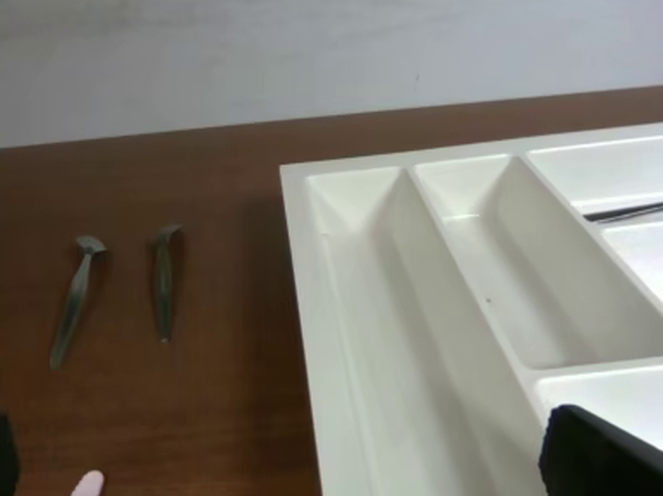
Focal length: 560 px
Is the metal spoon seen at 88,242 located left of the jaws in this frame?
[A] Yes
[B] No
[A]
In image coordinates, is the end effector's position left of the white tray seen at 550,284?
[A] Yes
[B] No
[A]
